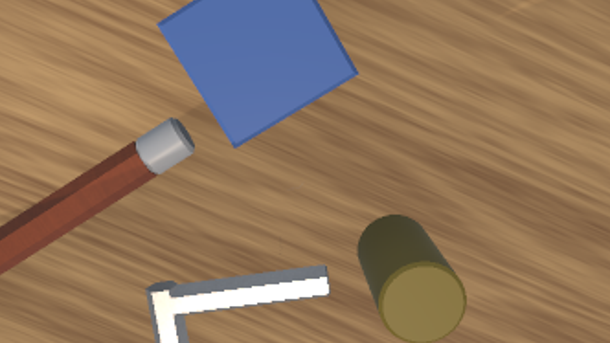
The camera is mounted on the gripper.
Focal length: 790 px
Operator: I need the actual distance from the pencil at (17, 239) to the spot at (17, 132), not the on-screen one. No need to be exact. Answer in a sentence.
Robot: The actual distance between the pencil at (17, 239) and the spot at (17, 132) is close to 27 millimetres.
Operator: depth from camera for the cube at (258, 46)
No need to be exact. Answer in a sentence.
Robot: The cube at (258, 46) is at a depth of 165 millimetres.
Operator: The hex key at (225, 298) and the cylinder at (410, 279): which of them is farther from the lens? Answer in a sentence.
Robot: Comparing how far the hex key at (225, 298) and the cylinder at (410, 279) are from the camera, the farther is the hex key.
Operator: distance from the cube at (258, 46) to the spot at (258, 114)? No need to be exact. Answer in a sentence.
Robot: The Euclidean distance from the cube at (258, 46) to the spot at (258, 114) measures 14 millimetres.
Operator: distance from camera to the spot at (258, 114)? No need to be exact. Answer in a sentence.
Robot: The spot at (258, 114) lies at roughly 168 millimetres from the camera.
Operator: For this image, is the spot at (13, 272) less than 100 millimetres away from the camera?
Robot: no
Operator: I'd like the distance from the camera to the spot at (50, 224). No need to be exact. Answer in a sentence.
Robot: The spot at (50, 224) has a depth from the camera of 191 millimetres.
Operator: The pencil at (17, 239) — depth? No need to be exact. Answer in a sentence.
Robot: The z-distance from the camera to the pencil at (17, 239) is 192 millimetres.
